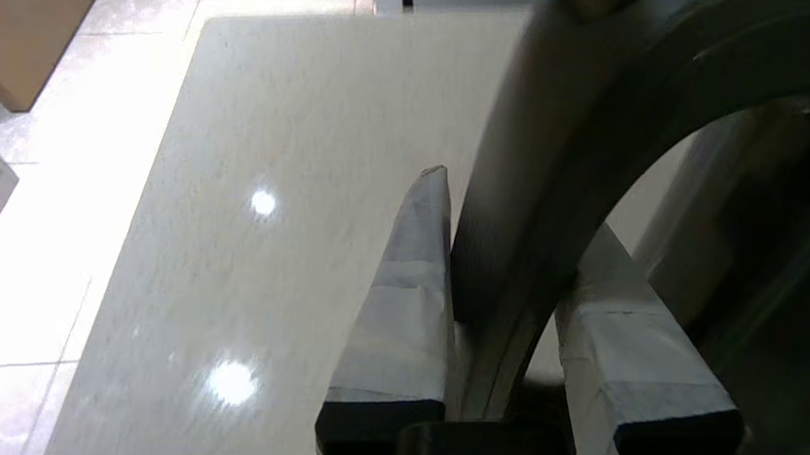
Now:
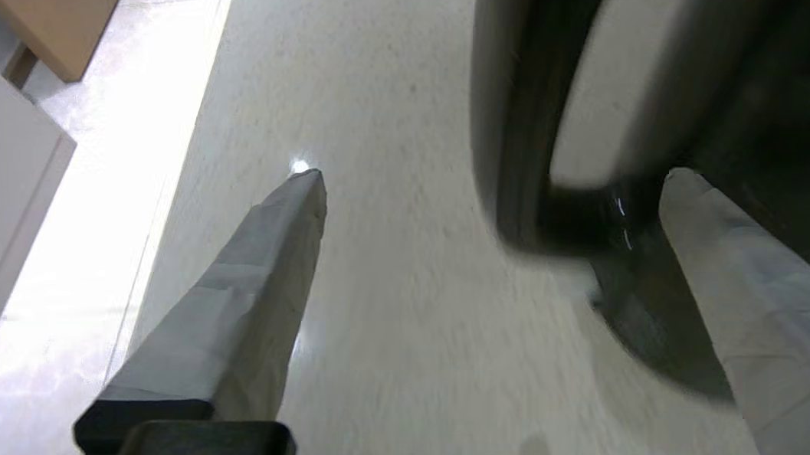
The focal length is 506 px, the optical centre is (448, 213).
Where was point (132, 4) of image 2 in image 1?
[92, 33]
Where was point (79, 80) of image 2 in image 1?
[27, 111]
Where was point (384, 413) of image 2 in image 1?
out of view
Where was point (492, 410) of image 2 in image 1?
out of view
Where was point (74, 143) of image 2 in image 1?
[15, 179]
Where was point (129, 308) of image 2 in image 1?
[62, 362]
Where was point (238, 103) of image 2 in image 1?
[171, 234]
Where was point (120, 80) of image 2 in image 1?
[73, 112]
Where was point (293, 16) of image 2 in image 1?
[238, 133]
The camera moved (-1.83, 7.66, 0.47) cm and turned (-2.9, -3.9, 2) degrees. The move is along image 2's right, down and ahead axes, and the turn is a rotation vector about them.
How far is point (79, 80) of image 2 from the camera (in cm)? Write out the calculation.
Match in image 1: (27, 111)
Lens distortion: small
With the camera's turn undone = (27, 111) rotated by (2.9, 3.9, -2) degrees = (75, 104)
Parallax in y = 104 - 80 = 24 px
Pixels from centre = 104 - 213 = -109 px
Depth = (focal length × move down - pixels from centre × move ahead) / parallax = (506 × 7.66 - (-109) × 0.47) / 24 = (3875.96 - (-51.23)) / 24 = 3927.19 / 24 = 163.6 cm
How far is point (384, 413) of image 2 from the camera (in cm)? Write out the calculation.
Match in image 1: out of view, so can't triangulate
Depth by eye ≈ 22.5 cm
